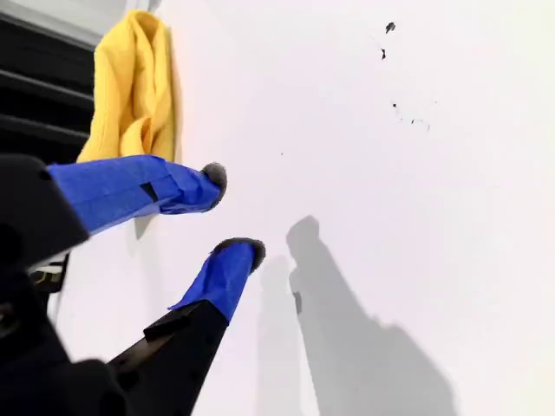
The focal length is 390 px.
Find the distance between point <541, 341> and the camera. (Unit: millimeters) 84 mm.
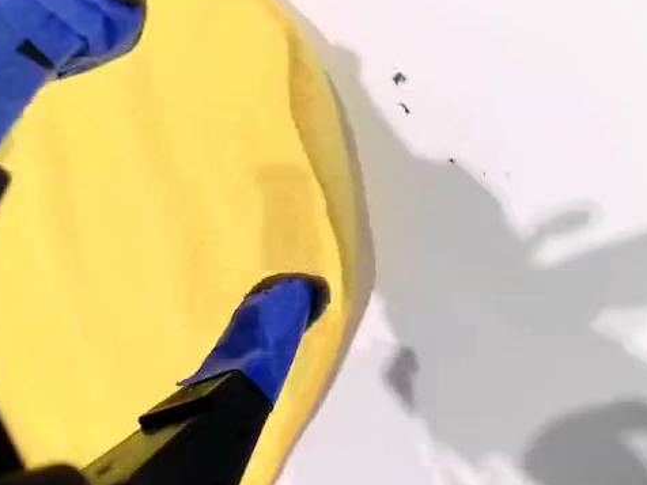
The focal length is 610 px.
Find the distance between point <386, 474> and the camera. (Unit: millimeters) 216 mm.
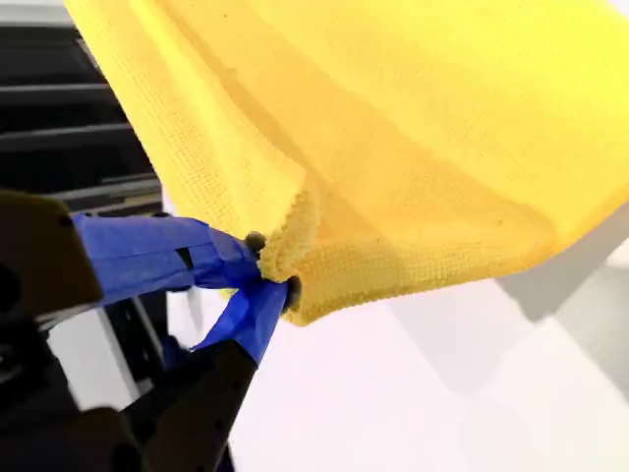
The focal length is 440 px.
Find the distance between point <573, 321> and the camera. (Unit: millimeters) 191 mm.
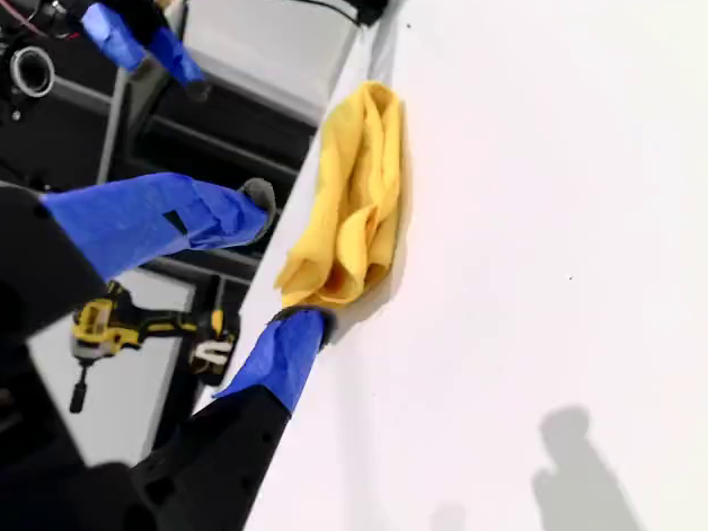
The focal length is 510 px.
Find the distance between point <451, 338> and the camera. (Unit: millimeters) 224 mm.
